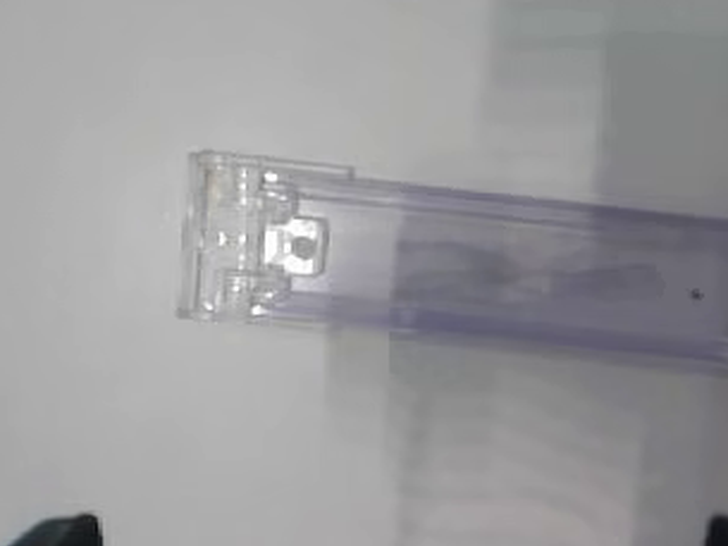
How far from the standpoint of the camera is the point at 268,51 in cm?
27.3

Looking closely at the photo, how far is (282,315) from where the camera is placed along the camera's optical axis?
11.03 inches

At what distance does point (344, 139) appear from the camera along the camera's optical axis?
274mm

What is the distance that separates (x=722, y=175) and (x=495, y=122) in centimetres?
5.3

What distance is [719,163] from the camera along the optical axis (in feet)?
0.874

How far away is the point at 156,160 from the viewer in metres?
0.278

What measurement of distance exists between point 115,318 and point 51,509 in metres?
0.051

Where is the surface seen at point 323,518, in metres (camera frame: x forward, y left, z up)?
(0.286, 0.010, -0.060)

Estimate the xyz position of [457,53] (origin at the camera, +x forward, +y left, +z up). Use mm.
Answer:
(269, -21, 50)

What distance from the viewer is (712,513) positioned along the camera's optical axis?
27.8cm

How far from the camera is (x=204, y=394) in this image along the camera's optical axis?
0.933ft

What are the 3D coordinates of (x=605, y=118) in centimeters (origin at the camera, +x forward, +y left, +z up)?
(26.8, -5.5, 3.6)

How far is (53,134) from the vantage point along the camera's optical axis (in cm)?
27.9

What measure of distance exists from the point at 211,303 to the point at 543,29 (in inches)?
3.97

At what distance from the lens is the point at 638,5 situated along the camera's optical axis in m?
0.264

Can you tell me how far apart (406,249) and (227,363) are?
0.170ft

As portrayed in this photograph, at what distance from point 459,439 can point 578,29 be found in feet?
0.329

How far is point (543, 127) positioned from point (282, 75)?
2.42 inches
